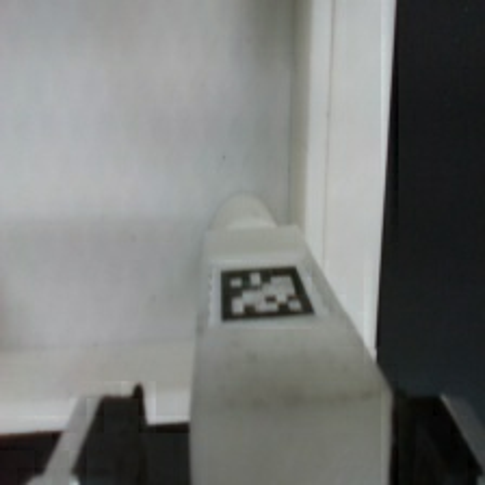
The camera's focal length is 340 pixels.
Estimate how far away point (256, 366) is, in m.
0.06
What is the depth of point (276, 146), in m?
0.14
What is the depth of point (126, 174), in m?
0.14
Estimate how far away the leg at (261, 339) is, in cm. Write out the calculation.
Physical span ≈ 3.2 cm
Opposite edges: (198, 339), (360, 339)
Span in the image = 360 - 198 = 162 px
Depth = focal length * physical span / span in the image = 340 * 3.2 / 162 = 6.7 cm
